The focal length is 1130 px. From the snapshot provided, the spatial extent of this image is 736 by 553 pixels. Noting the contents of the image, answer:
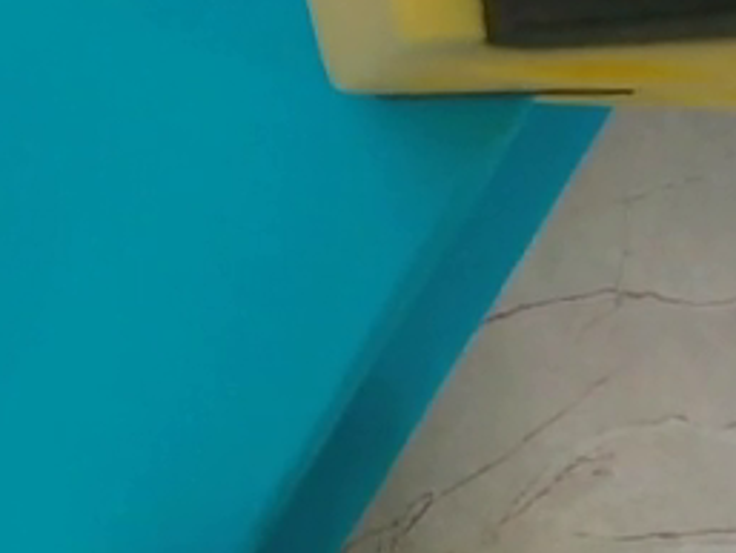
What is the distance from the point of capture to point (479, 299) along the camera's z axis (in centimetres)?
11.5

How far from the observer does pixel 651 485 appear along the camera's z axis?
116 mm

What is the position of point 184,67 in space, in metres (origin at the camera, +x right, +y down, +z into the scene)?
(-0.018, -0.021, 0.110)

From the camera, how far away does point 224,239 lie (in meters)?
0.108

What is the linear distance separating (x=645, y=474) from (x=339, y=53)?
0.060 m

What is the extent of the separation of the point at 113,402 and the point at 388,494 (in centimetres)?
2.9

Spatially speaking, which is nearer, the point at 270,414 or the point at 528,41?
the point at 528,41

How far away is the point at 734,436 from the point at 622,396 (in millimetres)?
11

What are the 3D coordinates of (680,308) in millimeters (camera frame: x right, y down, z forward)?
(31, 3, 117)

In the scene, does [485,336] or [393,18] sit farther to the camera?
[485,336]

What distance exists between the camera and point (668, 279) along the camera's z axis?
117 millimetres

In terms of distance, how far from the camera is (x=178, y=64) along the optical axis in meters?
0.110

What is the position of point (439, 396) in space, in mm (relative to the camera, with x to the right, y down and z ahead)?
(7, 12, 116)

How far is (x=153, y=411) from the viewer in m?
0.109

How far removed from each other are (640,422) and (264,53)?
0.171ft

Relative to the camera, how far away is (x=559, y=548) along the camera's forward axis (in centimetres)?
11.6

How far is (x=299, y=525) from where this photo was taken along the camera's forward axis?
0.360 feet

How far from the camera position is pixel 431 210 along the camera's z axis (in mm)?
102
